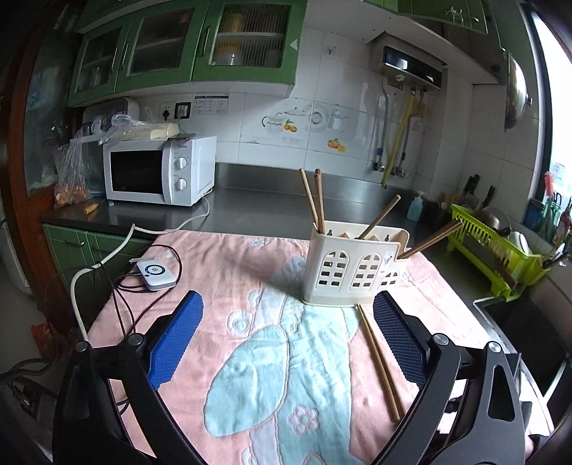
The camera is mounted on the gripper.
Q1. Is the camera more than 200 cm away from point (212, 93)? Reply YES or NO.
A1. NO

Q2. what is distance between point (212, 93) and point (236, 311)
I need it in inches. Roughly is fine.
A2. About 39 in

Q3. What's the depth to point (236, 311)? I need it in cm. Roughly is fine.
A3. About 35 cm

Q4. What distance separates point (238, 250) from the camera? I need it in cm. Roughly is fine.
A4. About 52 cm

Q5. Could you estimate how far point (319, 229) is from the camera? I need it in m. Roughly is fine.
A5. About 0.33 m

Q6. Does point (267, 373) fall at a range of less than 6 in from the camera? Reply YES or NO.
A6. NO

